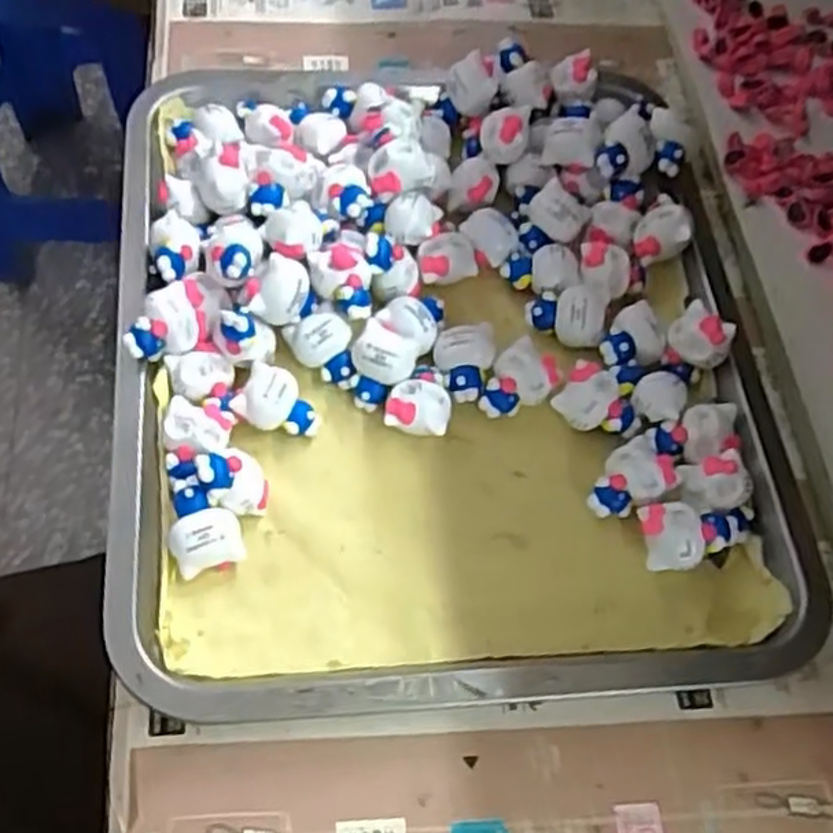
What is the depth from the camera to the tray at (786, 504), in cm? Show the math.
Edges: (104, 558), (824, 558)
Real size across the line of sight ≈ 30.1 cm
Size in pixels = 824 - 104 = 720 px
Focal length ≈ 880 px
Distance from the camera = focal length · real size / size in pixels = 880 · 30.1 / 720 = 36.8 cm
